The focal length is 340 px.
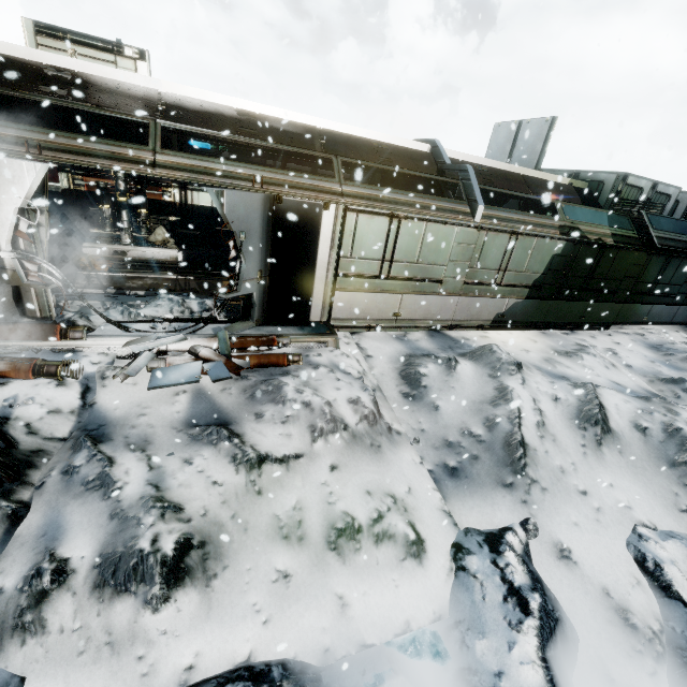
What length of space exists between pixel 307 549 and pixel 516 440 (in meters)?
3.88

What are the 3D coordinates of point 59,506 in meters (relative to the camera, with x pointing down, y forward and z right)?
(1.78, 3.76, -3.11)

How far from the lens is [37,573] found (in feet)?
10.1

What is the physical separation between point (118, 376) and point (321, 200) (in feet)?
16.3

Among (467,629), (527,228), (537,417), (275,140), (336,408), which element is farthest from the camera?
(527,228)

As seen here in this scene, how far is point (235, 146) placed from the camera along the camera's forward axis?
11531 mm

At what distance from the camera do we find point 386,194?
795 cm

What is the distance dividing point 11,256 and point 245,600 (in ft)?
19.5

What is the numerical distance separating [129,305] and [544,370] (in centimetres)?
973

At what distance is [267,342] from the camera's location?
22.9 feet

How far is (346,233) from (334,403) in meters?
3.87

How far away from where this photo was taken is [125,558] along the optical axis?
3.26 meters

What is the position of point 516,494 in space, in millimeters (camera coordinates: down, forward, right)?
(2384, 5430, 2740)

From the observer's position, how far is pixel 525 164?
15.6 m

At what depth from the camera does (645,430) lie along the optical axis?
6898 millimetres

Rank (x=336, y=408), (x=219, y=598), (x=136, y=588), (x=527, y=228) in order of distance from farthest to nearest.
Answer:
(x=527, y=228) → (x=336, y=408) → (x=219, y=598) → (x=136, y=588)

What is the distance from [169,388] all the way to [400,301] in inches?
221

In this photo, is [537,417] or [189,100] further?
[189,100]

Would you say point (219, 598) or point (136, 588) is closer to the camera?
point (136, 588)

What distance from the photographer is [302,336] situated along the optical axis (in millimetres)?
7496

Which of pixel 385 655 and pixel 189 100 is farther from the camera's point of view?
pixel 189 100

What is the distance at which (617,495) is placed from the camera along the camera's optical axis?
19.0ft

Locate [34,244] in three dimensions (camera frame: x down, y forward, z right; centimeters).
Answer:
(-167, 576, -518)
